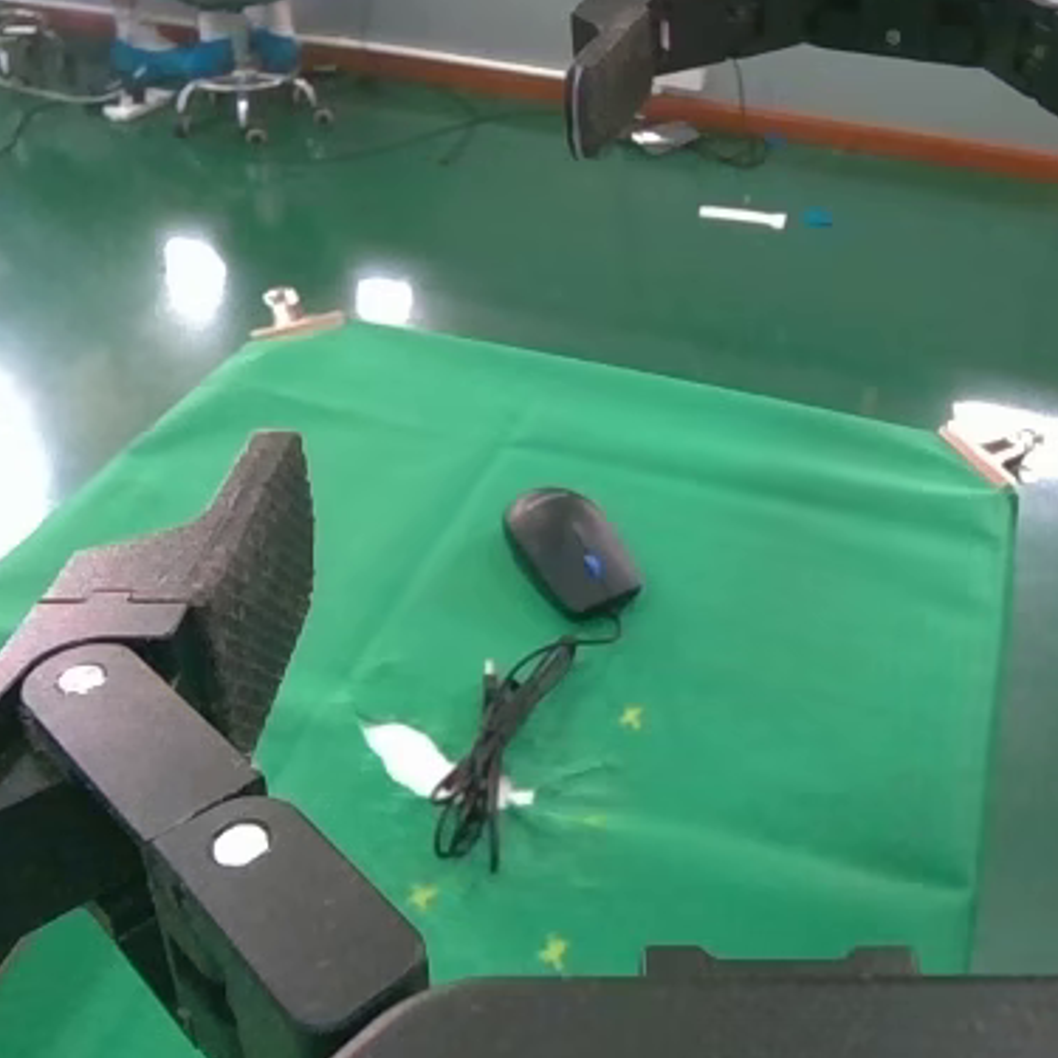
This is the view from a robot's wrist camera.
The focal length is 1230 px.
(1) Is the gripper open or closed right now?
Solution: The gripper is open, with its two fingers spread wide apart.
(2) Say the depth of the mouse at [571, 545]. Measure in mm.
Solution: 748
(3) Ignore everything else; how wide is the mouse at [571, 545]? Measure in mm.
Solution: 62
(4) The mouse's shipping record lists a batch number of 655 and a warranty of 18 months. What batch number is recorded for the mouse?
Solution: The mouse's batch number is 655.
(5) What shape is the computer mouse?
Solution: A rounded, elongated oval
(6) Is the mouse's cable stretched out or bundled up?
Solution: Bundled up
